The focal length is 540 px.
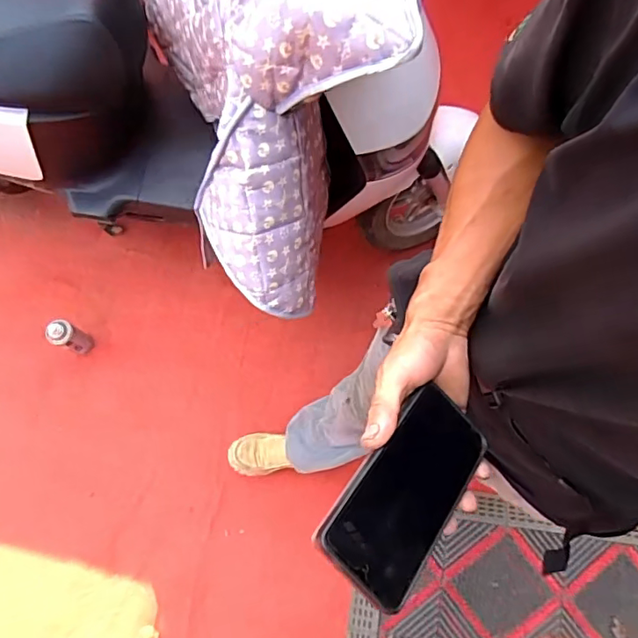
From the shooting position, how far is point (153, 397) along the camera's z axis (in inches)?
59.37

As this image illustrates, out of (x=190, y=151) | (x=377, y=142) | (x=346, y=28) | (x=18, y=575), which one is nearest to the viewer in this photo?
(x=346, y=28)

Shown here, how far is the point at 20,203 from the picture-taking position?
1.68 meters

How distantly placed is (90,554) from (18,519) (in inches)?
8.60

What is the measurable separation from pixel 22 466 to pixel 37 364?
284 mm

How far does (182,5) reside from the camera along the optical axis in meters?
0.78

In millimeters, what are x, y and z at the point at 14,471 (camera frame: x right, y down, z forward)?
(-829, 415, 1464)

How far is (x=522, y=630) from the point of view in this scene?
1.44 m

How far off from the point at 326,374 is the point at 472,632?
30.77 inches

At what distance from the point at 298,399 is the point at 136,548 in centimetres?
57.9

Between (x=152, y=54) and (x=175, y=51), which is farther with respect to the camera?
(x=152, y=54)

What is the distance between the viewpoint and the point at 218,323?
156.4 centimetres

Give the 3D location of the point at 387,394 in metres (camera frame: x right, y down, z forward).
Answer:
(0.054, 0.059, 0.424)

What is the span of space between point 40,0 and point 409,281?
86.6 centimetres

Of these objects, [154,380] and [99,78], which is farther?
[154,380]

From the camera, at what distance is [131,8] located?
1.06 m

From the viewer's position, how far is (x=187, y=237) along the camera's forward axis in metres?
1.66

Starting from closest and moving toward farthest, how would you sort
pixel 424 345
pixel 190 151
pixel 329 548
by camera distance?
pixel 329 548, pixel 424 345, pixel 190 151

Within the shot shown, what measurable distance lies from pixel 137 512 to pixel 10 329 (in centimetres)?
67.0

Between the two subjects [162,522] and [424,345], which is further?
[162,522]

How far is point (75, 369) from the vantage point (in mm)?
1532

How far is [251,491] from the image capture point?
150.4 cm

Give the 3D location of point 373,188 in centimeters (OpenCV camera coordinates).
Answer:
(11.1, -26.7, 110.1)
